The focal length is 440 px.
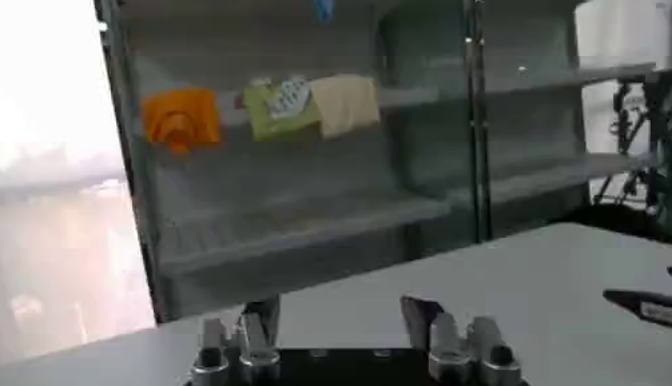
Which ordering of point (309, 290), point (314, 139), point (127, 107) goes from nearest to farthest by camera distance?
point (309, 290) < point (127, 107) < point (314, 139)

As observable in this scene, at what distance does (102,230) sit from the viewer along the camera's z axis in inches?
63.05

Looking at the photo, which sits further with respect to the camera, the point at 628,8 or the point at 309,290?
the point at 628,8

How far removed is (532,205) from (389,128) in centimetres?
73.4

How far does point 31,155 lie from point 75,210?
0.240 metres

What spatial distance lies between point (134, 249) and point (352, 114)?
0.996 m

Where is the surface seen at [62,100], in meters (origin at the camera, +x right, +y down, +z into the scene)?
(-0.969, -0.326, 1.510)

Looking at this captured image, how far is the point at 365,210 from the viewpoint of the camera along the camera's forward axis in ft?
4.704

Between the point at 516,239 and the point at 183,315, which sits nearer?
the point at 516,239

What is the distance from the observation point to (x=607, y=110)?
2.179 meters

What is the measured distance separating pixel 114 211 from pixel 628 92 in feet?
7.749

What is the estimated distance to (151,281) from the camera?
102.8 centimetres

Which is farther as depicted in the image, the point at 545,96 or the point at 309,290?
the point at 545,96

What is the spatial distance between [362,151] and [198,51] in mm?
693

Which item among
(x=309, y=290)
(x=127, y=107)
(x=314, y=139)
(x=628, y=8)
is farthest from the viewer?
(x=628, y=8)

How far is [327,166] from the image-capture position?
1.668 metres

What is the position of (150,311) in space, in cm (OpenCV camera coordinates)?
(-72.8, 46.5, 168.0)

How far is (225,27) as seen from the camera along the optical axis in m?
1.502

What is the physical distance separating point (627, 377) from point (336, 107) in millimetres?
968

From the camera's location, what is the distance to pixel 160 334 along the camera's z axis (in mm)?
602

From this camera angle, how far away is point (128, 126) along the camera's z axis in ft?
3.272

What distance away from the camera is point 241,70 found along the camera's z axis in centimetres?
154.3

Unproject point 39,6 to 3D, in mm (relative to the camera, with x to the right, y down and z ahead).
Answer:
(-1011, -638, 1454)
